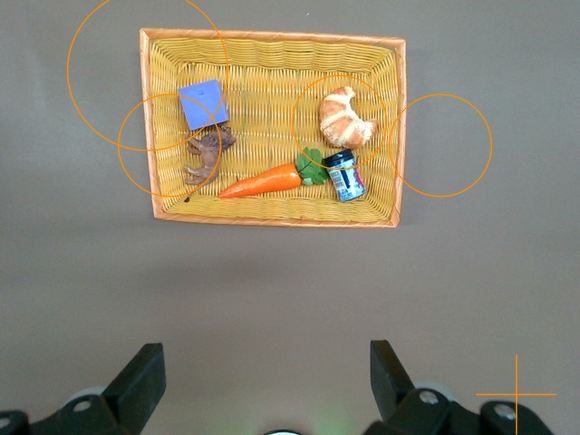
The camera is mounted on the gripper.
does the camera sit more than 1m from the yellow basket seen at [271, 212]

No

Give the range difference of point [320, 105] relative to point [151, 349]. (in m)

0.442

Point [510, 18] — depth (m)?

0.562

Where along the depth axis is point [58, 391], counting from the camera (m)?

0.659

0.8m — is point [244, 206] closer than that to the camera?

Yes

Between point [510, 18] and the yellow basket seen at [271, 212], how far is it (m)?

0.497

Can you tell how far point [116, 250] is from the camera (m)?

0.618

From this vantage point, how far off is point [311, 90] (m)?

0.577

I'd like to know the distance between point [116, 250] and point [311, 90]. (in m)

0.438

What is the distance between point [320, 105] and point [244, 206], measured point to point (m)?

0.210

